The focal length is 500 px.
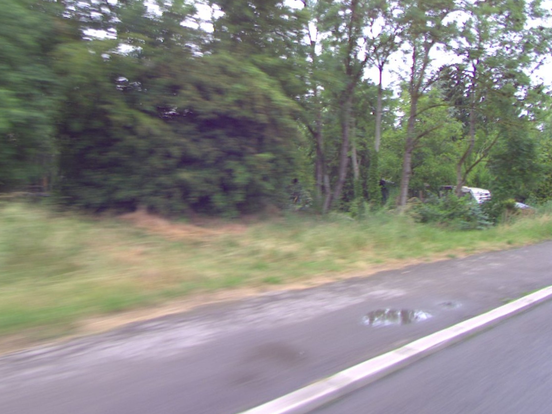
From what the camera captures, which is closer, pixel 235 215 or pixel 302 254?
pixel 302 254

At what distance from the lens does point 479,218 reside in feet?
75.8

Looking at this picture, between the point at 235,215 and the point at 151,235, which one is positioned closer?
the point at 151,235

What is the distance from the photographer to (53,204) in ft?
34.5

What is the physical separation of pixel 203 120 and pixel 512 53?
1301 centimetres

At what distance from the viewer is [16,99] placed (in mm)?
7977

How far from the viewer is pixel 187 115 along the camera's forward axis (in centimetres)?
1013

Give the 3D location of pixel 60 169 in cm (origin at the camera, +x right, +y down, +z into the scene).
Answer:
(-461, -76, 1009)

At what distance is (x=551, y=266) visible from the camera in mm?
9492

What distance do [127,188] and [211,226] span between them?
1892 millimetres

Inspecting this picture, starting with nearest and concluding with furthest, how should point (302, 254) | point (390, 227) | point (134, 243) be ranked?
point (134, 243) < point (302, 254) < point (390, 227)

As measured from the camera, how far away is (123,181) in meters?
10.2

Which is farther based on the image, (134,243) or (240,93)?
(240,93)

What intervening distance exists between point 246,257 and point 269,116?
3727 mm

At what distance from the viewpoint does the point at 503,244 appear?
11.8 m

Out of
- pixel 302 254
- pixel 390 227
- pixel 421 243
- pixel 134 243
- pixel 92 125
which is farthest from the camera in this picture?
pixel 390 227

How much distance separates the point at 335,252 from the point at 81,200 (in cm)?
506

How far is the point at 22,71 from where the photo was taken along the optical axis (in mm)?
8168

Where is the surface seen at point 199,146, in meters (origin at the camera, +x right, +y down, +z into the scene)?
(-1.55, -1.17, 9.87)

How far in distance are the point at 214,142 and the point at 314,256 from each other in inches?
135

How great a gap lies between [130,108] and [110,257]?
11.5 feet

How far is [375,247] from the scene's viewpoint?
9.69 m

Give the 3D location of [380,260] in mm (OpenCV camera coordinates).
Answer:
(1674, 829, 8563)
